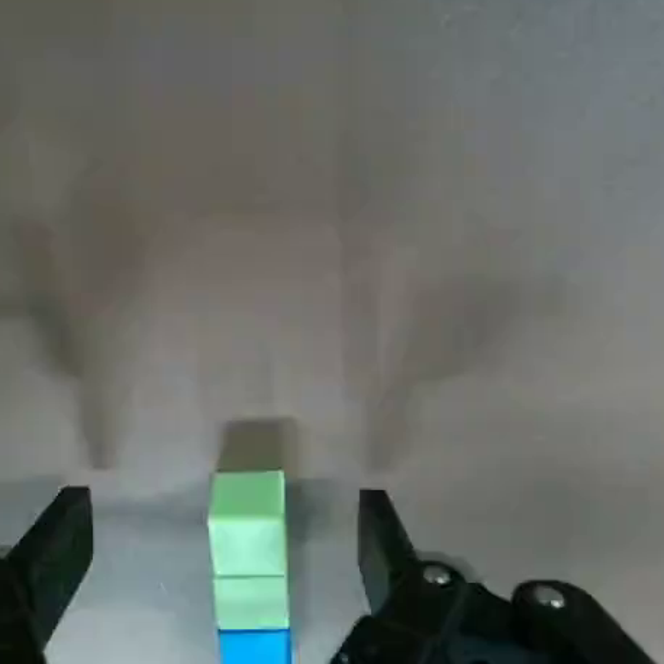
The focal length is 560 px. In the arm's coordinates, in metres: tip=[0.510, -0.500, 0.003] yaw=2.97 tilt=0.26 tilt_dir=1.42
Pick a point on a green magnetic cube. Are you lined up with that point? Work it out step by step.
Green magnetic cube: pixel (247, 526)
Spot straight below the gripper: (227, 506)
Error right in the image ≈ 0.006 m
Error up in the image ≈ 0.007 m (measured in the arm's xy plane; from this camera angle, the point appears below the landing spot)
Image right, in the arm's axes = (cos(yaw), sin(yaw)) = (cos(2.97), sin(2.97)) = (-0.985, 0.171)
Image up, in the arm's axes = (-sin(yaw), cos(yaw)) = (-0.171, -0.985)
Move = error right * image right + error up * image up = 0.006 * (-0.985, 0.171) + 0.007 * (-0.171, -0.985) = (-0.007, -0.006) m
Target = tip + move = (0.510, -0.500) + (-0.007, -0.006) = (0.503, -0.506) m
Length of the move = sqrt((-0.007)^2 + (-0.006)^2) = 0.009 m
Lined up (within 0.02 m)? 0.009 < 0.02, so yes
